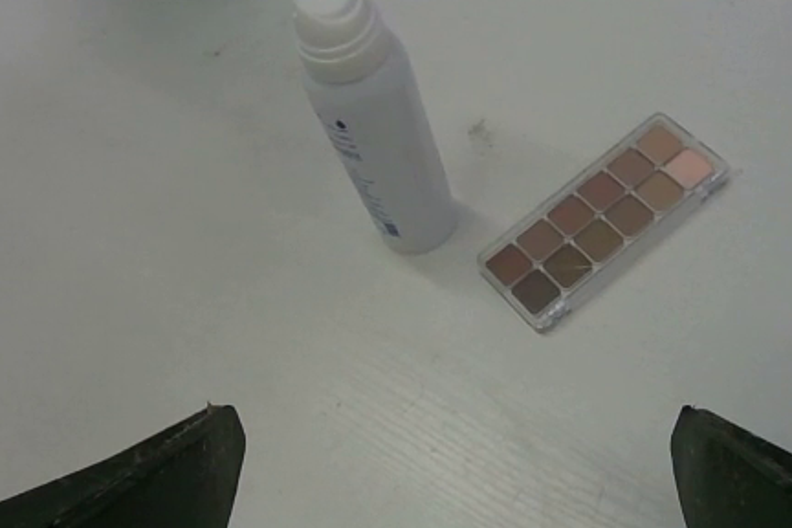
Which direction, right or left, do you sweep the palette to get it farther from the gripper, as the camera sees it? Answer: Right
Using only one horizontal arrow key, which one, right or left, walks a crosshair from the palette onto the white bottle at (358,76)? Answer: Left
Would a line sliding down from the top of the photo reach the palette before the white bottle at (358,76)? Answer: No
